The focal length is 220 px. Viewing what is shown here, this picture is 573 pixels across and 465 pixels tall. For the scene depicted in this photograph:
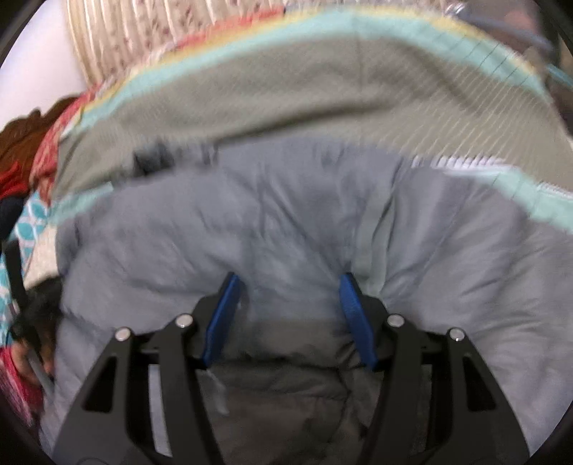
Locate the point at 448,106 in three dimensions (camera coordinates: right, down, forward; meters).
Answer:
(0.238, -0.178, 0.227)

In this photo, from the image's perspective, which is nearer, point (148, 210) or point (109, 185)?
point (148, 210)

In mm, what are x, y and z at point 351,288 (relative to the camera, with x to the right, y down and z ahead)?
(30, 30, 99)

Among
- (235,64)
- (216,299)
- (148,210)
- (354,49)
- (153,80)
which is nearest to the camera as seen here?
(216,299)

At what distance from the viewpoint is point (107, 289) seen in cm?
13.0

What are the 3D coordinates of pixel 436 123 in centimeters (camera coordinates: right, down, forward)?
(19.5, -13.5, 21.9)

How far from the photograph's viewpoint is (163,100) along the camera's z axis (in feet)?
1.035

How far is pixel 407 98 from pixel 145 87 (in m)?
0.517

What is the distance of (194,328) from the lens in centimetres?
7.1

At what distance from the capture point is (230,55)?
0.283 meters

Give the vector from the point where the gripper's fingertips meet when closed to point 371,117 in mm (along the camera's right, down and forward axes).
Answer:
(110, -183, 128)

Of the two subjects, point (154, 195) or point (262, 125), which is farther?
point (262, 125)

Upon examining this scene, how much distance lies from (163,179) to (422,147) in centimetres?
26.2

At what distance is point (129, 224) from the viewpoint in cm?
14.7

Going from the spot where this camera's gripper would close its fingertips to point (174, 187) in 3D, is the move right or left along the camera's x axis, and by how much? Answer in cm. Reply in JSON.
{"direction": "left", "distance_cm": 9.3}

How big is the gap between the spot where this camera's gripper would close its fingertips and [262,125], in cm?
23.0

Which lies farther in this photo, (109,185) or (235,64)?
(109,185)

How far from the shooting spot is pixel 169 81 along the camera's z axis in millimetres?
319

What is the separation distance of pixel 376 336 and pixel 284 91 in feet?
0.998

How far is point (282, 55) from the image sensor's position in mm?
254

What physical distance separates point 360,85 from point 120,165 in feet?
1.432

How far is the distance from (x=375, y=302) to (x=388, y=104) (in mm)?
280

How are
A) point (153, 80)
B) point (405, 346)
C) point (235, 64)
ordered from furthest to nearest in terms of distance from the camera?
point (153, 80)
point (235, 64)
point (405, 346)

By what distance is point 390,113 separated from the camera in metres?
0.253

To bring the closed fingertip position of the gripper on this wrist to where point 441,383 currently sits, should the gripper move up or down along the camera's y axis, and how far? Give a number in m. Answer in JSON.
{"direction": "down", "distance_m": 0.018}

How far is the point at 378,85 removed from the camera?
0.800 feet

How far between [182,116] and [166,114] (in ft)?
0.144
